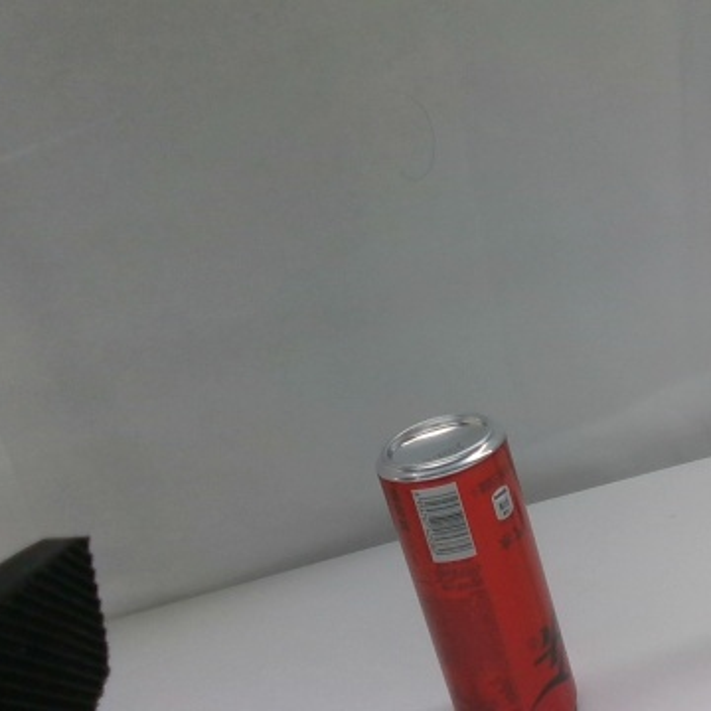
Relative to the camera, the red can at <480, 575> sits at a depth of 34.7 centimeters.
